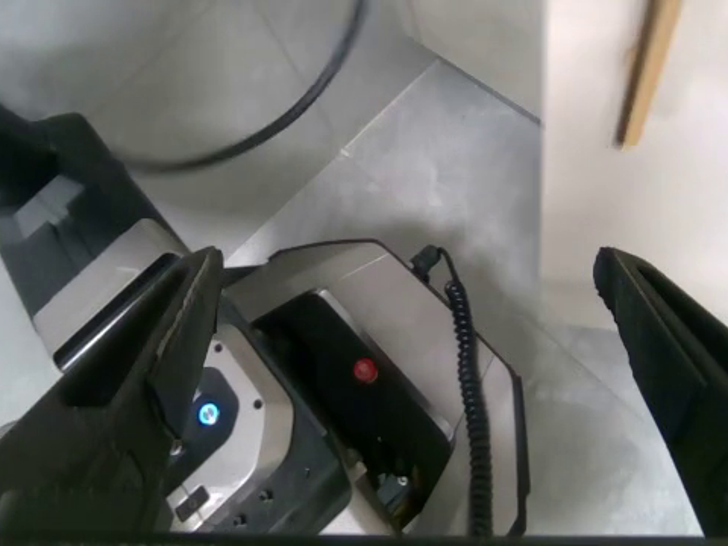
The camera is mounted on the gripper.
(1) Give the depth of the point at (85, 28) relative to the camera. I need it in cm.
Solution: ~57.5 cm.
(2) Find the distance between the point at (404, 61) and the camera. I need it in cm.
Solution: ~87.8 cm.
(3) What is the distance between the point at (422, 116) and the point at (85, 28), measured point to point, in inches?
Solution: ~22.5 in.
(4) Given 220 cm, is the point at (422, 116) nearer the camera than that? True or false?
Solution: True.
